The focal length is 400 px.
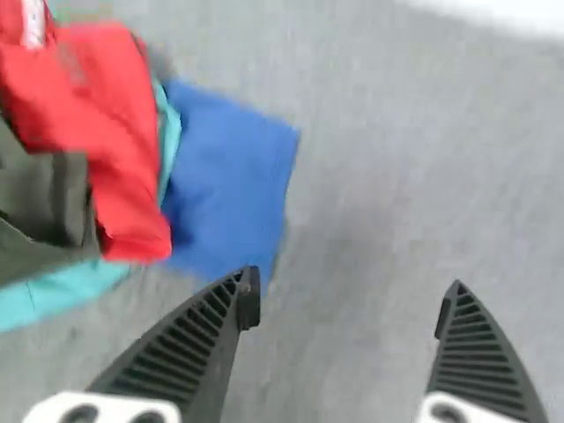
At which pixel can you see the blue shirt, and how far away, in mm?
(225, 189), 331 mm

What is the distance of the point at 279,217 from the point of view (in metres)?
0.336

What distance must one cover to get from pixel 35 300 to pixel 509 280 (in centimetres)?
39.7

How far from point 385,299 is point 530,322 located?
5.98 inches

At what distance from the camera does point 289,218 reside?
1.112 feet

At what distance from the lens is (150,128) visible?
0.961 ft

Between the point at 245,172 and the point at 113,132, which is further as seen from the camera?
the point at 245,172

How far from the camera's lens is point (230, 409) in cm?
28.7

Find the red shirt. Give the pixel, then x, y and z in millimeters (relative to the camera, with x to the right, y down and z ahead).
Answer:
(107, 115), at (-127, -66, 276)

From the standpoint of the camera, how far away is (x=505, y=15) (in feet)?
1.612

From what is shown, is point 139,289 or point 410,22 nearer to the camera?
point 139,289

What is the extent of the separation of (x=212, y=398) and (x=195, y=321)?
0.064 feet

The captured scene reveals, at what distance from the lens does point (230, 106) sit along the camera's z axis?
0.355 metres

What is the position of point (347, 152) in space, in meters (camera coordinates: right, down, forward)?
(0.053, -0.056, 0.374)

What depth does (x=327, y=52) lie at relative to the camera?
40.4cm

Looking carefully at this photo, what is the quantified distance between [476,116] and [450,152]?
0.062 meters

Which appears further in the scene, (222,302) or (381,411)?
(381,411)

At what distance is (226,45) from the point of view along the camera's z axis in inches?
14.68

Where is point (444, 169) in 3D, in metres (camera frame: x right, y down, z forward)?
(0.154, -0.042, 0.399)
